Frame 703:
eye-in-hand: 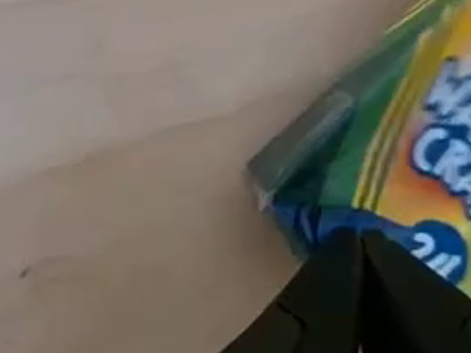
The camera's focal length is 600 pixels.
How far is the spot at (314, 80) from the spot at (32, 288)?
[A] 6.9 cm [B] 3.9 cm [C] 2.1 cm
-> [A]
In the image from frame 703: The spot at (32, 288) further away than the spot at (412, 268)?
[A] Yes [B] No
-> [A]
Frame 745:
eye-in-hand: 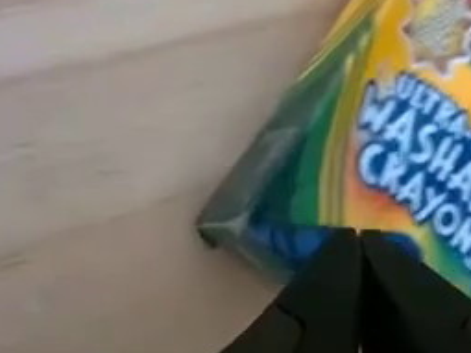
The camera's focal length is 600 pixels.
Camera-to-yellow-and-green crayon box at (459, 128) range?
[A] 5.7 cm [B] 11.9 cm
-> [B]
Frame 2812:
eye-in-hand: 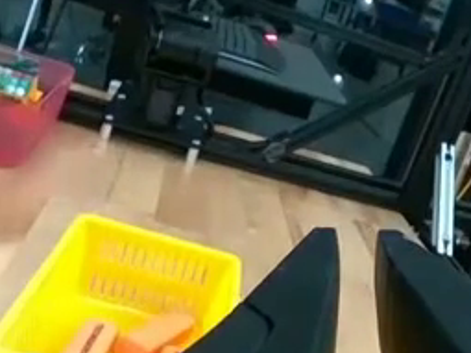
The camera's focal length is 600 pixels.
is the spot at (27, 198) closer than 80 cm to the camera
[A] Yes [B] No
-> [A]
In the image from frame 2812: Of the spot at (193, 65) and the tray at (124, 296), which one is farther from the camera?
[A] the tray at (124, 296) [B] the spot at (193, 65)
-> [B]
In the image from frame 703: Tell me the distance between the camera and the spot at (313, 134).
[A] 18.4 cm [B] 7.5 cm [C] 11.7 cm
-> [C]
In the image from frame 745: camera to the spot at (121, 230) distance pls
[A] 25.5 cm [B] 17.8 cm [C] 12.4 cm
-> [C]
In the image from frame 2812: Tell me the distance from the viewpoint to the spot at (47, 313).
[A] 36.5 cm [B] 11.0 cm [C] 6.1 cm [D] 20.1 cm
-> [A]
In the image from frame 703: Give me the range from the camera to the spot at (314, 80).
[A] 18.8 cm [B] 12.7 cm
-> [B]
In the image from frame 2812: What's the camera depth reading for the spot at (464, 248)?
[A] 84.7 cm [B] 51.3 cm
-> [A]
